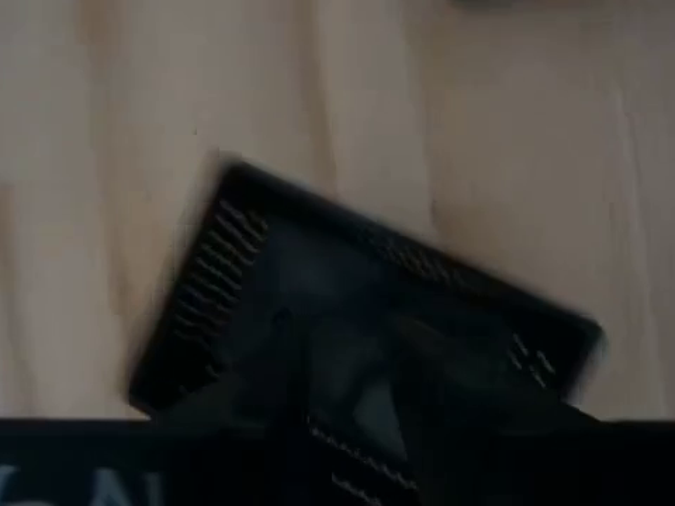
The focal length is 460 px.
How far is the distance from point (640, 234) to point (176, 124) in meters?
0.241

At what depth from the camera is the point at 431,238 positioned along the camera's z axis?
9.04 inches

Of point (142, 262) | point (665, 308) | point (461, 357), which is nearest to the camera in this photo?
point (461, 357)

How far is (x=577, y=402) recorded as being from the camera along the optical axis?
0.721 ft

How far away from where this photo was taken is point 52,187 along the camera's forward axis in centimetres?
26.0

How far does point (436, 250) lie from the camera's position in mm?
224

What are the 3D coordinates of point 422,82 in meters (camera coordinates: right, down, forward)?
(0.042, -0.086, 0.232)

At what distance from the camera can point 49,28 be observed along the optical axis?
262 mm

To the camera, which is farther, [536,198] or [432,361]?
[536,198]

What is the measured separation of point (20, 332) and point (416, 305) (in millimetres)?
234

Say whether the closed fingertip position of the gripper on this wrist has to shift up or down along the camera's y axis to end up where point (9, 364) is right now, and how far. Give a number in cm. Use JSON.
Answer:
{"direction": "down", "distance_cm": 4.8}

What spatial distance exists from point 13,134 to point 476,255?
0.909 feet

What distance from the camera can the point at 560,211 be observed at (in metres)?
0.222

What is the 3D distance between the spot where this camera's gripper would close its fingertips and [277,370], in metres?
0.039

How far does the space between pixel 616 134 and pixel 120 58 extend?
26.4 centimetres

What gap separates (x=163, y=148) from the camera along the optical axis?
0.823 feet

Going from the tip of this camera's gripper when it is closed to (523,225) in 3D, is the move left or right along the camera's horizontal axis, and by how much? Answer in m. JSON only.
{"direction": "right", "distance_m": 0.086}

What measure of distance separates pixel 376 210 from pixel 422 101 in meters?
0.059

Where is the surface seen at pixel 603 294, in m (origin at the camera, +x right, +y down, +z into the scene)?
(0.125, 0.020, 0.219)

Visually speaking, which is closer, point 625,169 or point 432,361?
point 432,361

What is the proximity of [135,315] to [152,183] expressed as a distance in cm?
7.6

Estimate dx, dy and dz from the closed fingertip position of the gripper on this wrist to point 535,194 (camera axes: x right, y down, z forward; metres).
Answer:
(0.091, -0.048, 0.114)

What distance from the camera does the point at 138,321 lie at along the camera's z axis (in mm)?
251

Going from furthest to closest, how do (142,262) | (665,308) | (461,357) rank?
(142,262) → (665,308) → (461,357)

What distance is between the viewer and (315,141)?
0.785ft

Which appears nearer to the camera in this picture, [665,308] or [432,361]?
[432,361]

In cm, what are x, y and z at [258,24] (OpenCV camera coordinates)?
(-4.3, -12.3, 24.4)
